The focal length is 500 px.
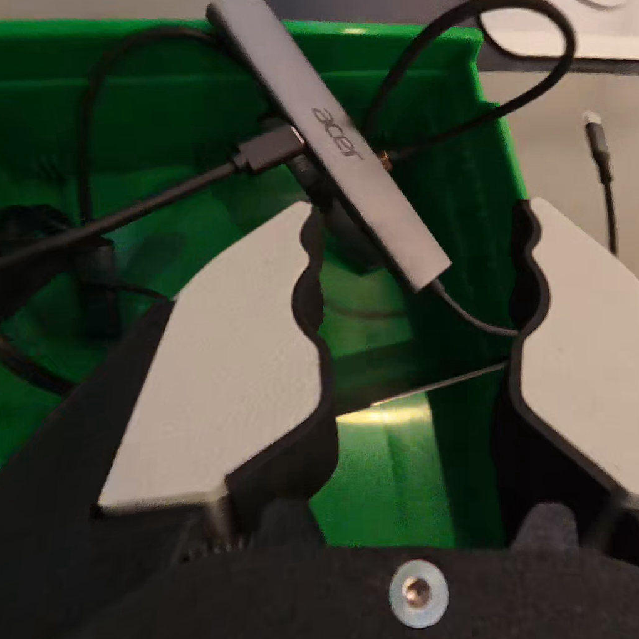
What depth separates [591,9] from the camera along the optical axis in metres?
0.321

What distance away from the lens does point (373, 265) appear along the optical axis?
0.902ft

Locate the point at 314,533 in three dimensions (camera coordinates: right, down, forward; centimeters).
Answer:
(0.0, 2.4, 6.4)

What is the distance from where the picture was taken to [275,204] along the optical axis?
0.280 m

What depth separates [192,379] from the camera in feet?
0.275

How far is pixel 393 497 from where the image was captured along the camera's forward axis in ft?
0.907

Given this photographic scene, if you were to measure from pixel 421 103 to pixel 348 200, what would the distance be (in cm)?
10.4

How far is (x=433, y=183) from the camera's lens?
0.252 m

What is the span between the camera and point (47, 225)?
0.205 meters

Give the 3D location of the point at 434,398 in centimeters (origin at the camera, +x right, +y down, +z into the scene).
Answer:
(6.6, 4.2, 28.2)

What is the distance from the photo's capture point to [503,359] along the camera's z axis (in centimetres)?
22.4

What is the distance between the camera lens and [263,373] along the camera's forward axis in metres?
0.083

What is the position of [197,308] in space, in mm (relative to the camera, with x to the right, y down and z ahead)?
(-20, -3, 97)
